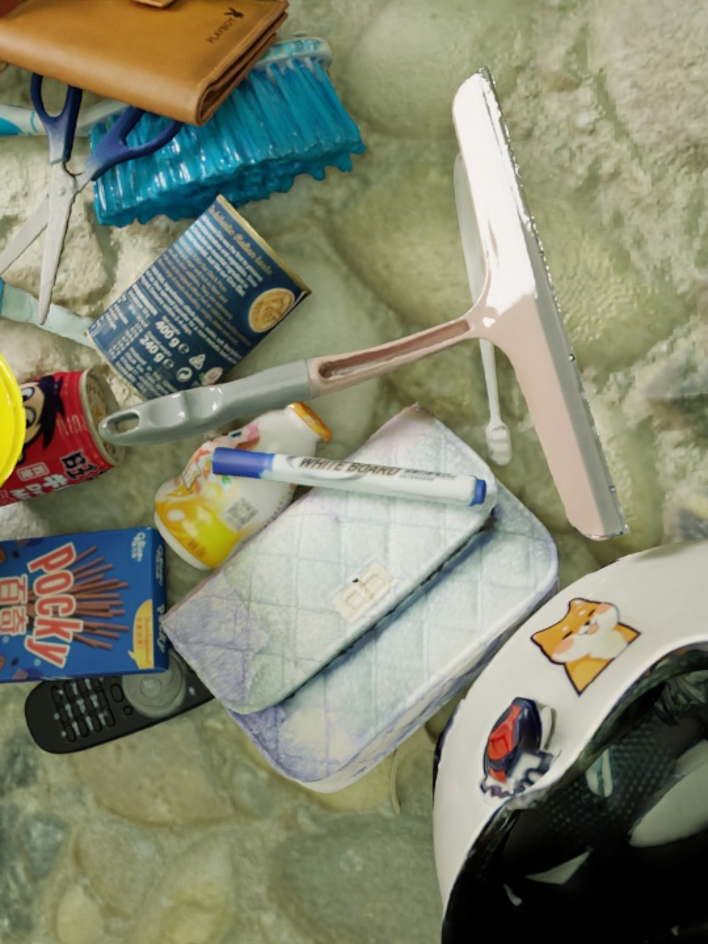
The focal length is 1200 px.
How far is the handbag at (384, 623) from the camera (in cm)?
64.4
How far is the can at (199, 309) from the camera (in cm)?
68.2
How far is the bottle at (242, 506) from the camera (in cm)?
68.7
